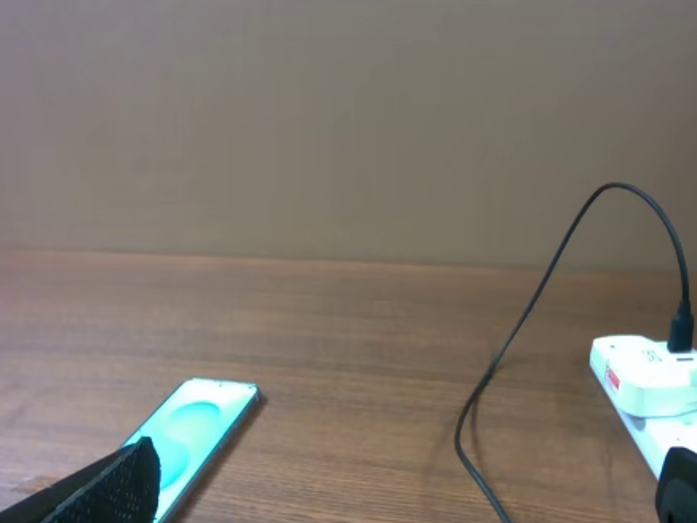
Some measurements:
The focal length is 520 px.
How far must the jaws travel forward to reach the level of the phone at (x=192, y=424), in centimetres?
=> 22.4 cm
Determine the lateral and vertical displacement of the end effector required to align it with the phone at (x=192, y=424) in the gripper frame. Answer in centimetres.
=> left 15.8 cm and down 18.0 cm
